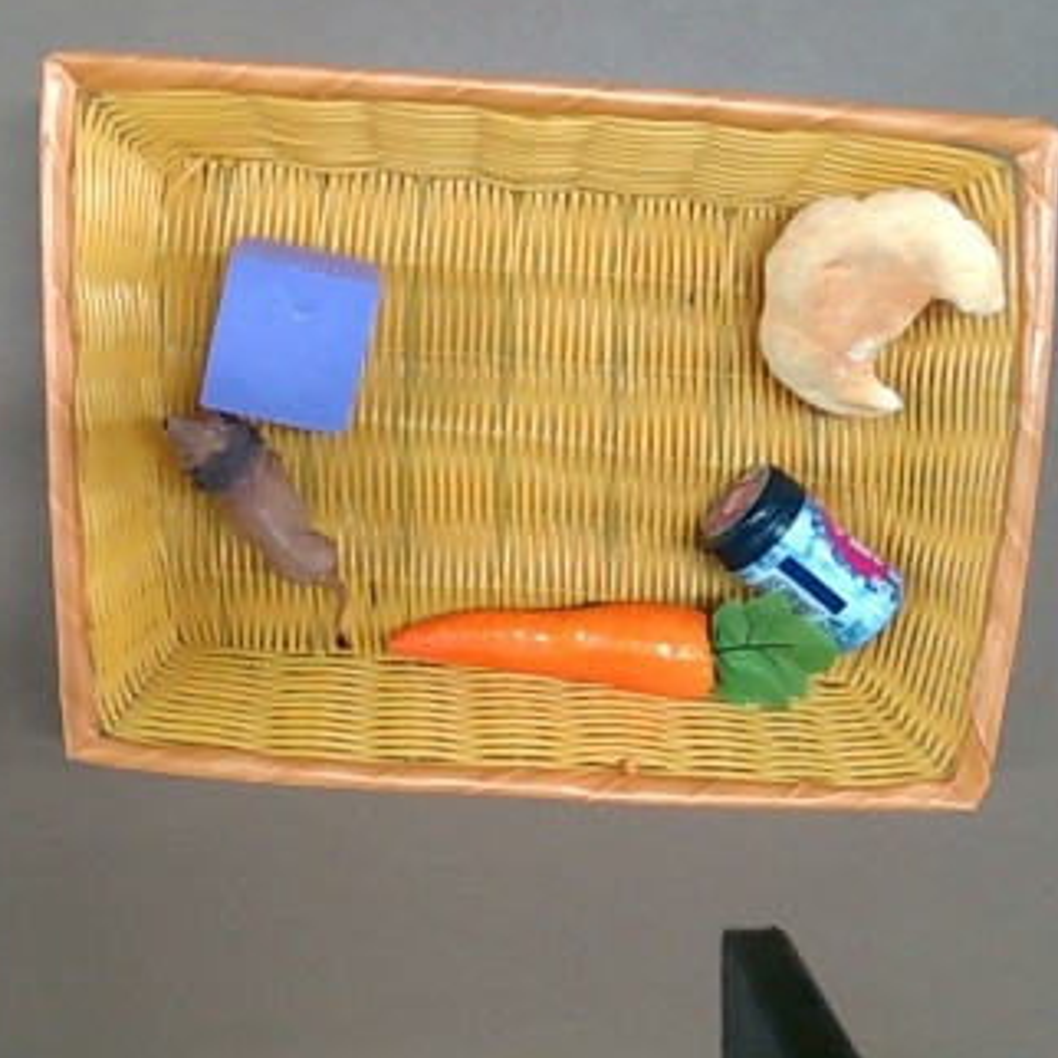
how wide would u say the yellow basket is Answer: 39.3 cm
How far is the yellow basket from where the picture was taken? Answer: 56.0 cm
